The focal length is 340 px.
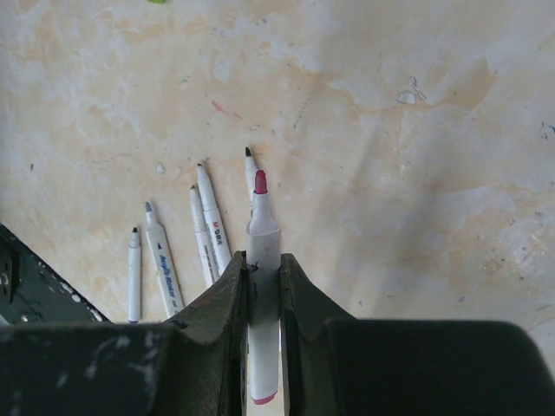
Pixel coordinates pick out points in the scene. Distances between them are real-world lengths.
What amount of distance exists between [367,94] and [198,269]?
164mm

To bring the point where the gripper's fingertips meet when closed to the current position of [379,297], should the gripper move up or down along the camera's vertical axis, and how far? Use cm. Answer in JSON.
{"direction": "down", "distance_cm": 2.7}

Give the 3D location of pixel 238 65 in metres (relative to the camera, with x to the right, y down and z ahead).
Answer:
(-0.023, -0.086, 0.199)

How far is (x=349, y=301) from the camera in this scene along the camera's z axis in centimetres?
19.3

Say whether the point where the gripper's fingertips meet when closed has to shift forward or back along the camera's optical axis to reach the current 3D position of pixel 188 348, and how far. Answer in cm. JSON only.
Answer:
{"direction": "back", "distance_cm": 10.9}

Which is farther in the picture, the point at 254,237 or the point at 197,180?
the point at 197,180

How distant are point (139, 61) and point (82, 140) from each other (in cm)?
9.4

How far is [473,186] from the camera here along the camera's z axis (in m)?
0.153

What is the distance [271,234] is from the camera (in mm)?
120

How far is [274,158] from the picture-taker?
19.9 cm

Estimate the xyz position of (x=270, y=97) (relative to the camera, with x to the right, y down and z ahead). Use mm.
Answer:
(-4, -65, 193)

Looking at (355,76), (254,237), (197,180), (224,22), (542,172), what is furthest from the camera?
(197,180)

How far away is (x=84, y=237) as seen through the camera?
308mm

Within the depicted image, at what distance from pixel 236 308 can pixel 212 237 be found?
139 mm

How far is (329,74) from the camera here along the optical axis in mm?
175

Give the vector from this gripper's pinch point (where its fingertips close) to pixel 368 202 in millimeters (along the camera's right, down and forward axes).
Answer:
(51, -25, 29)

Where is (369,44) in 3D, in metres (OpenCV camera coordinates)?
(0.045, -0.080, 0.163)

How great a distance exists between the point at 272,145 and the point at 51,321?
1.076 ft

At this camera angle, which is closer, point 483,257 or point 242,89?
point 483,257

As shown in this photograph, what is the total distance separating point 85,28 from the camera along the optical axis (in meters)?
0.256

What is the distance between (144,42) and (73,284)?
24.2 centimetres

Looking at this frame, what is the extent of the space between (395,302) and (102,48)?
268 mm

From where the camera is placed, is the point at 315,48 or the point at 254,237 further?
the point at 315,48

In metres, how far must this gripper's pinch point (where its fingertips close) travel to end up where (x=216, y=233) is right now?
0.081

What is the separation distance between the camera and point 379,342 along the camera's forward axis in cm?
3.3

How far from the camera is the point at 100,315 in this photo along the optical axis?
320mm

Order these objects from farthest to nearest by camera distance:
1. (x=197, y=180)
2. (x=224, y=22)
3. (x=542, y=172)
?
1. (x=197, y=180)
2. (x=224, y=22)
3. (x=542, y=172)
